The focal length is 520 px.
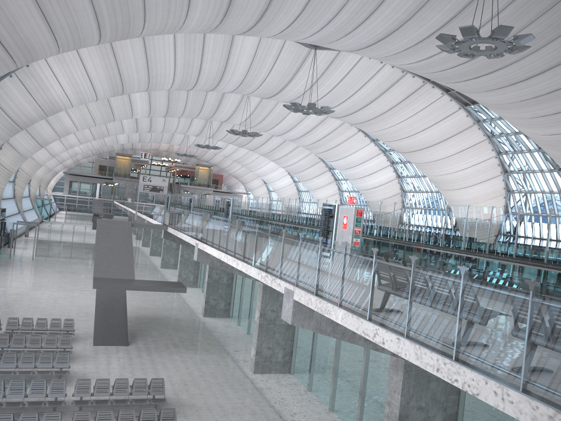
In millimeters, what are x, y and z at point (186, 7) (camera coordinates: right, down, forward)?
(-4480, -9710, 25098)

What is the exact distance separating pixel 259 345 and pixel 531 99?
985 inches

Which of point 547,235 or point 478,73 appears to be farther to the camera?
point 478,73

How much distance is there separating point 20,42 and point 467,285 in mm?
23299

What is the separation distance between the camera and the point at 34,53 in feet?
80.5

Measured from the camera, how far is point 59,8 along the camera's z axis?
22.0m

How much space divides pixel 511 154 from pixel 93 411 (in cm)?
4387

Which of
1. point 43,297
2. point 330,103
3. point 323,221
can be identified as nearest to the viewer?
point 323,221

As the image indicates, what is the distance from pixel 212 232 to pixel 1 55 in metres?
13.6

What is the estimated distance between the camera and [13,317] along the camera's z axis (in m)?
21.7

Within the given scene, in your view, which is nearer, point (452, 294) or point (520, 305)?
point (520, 305)

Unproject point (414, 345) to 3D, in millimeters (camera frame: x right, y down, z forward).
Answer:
(1674, 1681, 6540)

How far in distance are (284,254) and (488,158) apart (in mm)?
44033

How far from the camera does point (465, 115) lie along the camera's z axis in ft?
153

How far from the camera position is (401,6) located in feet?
88.0

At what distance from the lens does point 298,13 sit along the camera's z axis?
2713 centimetres

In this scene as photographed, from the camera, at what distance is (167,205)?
54.3 m

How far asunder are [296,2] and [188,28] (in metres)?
6.12

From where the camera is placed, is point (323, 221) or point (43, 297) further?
point (43, 297)

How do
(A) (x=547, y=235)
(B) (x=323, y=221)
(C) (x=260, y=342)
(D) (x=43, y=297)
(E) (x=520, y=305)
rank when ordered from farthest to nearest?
(D) (x=43, y=297) > (C) (x=260, y=342) > (B) (x=323, y=221) > (A) (x=547, y=235) > (E) (x=520, y=305)

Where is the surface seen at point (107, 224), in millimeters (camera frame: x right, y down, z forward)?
(-8709, 699, 26487)

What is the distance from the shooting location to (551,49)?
29218 millimetres

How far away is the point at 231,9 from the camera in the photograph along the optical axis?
2613 cm
